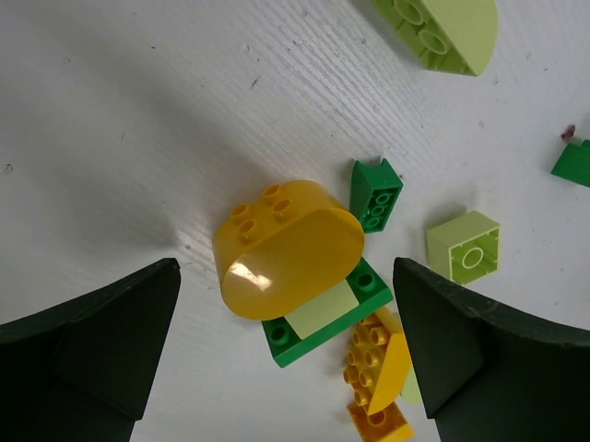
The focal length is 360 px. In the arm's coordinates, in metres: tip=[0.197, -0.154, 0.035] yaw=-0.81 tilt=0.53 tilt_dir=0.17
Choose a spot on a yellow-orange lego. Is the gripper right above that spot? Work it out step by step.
Yellow-orange lego: pixel (288, 246)
Going straight down, the gripper lands at: (283, 265)
Offset right in the image ≈ 0.001 m
Offset up in the image ≈ 0.013 m
Image right, in the arm's axes = (cos(yaw), sin(yaw)) = (cos(-0.81), sin(-0.81)) = (0.689, -0.724)
Image up, in the arm's axes = (-sin(yaw), cos(yaw)) = (0.724, 0.689)
Move = offset right × image right + offset up × image up = 0.001 × (0.689, -0.724) + 0.013 × (0.724, 0.689) = (0.010, 0.008) m
New position = tip + move = (0.197, -0.154) + (0.010, 0.008) = (0.207, -0.146) m
Distance to move = √(0.010² + 0.008²) = 0.013 m
Lined up (within 0.02 m)? 0.013 < 0.02, so yes
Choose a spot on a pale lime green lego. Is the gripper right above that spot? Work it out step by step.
Pale lime green lego: pixel (464, 244)
Going straight down, the gripper lands at: (283, 265)
Offset right in the image ≈ 0.101 m
Offset up in the image ≈ -0.012 m, ignoring height (the point only appears above the landing spot because of the viewpoint)
Image right, in the arm's axes = (cos(yaw), sin(yaw)) = (cos(-0.81), sin(-0.81)) = (0.689, -0.724)
Image up, in the arm's axes = (-sin(yaw), cos(yaw)) = (0.724, 0.689)
Move = offset right × image right + offset up × image up = 0.101 × (0.689, -0.724) + (-0.012) × (0.724, 0.689) = (0.061, -0.081) m
New position = tip + move = (0.197, -0.154) + (0.061, -0.081) = (0.258, -0.235) m
Distance to move = √(0.061² + (-0.081)²) = 0.101 m
Lined up (within 0.02 m)? 0.101 ≥ 0.02, so no
